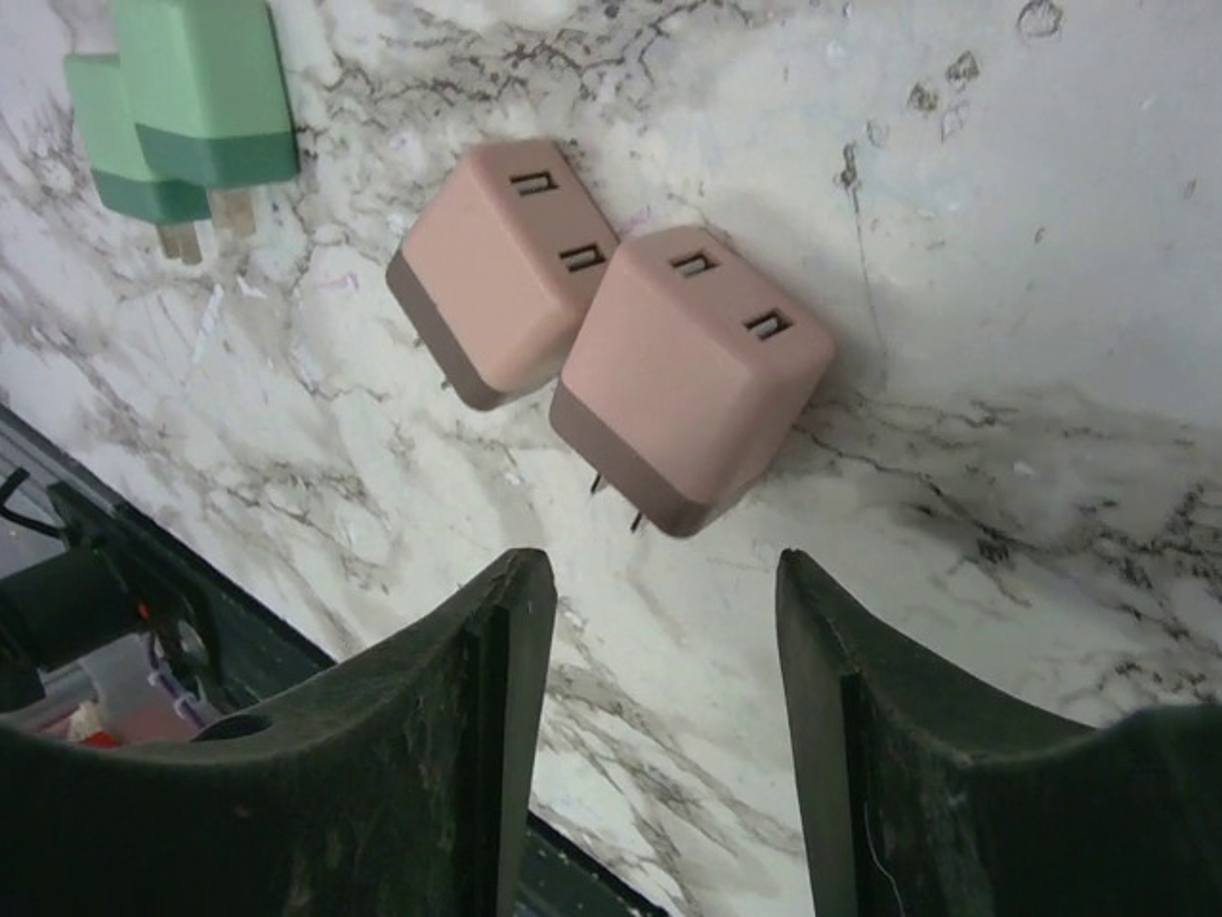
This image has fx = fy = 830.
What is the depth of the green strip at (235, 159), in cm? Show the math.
Physical size ≈ 4.3 cm
Edge pixels: (146, 155), (297, 162)
Size in the image = sqrt((297 - 146)^2 + (162 - 155)^2) = 151 px
Depth = focal length * physical size / size in the image = 830 * 4.3 / 151 = 23.6 cm
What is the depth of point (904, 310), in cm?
14.4
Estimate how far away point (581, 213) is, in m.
0.170
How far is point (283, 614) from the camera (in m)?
0.392
